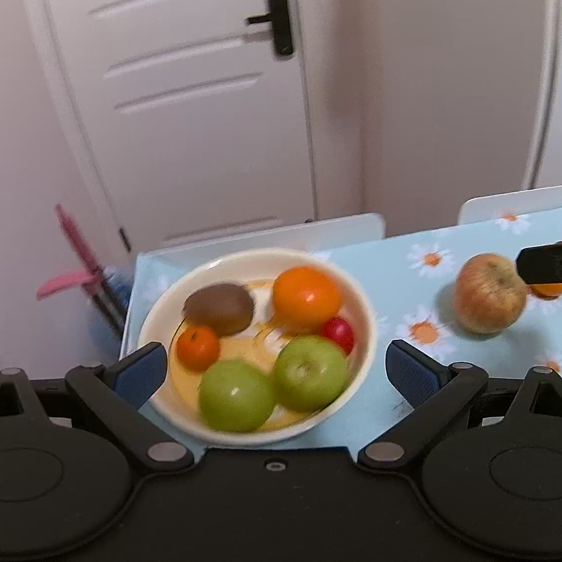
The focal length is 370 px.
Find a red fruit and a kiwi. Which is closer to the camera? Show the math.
Red fruit: at (338, 334), depth ≈ 28.4 cm
Kiwi: at (220, 308), depth ≈ 31.8 cm
Comparison: 28.4 < 31.8
Closer: red fruit
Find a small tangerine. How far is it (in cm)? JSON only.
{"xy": [197, 347], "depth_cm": 29.3}
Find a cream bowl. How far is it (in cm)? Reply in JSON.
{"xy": [360, 296], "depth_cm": 31.2}
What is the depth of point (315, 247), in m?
0.407
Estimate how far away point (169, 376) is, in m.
0.298
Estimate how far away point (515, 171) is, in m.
0.498
